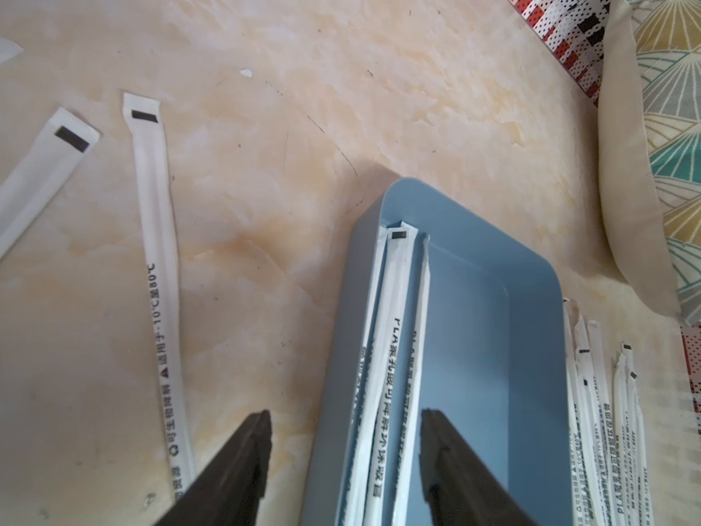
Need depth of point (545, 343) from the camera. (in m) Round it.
0.24 meters or so.
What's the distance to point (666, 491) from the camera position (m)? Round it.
It's about 0.38 meters away.
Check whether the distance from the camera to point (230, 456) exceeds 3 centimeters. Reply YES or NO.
YES
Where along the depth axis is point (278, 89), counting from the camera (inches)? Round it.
About 7 inches.
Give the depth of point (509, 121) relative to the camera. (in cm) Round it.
Roughly 33 centimeters.
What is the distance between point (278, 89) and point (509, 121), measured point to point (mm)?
They're about 274 millimeters apart.
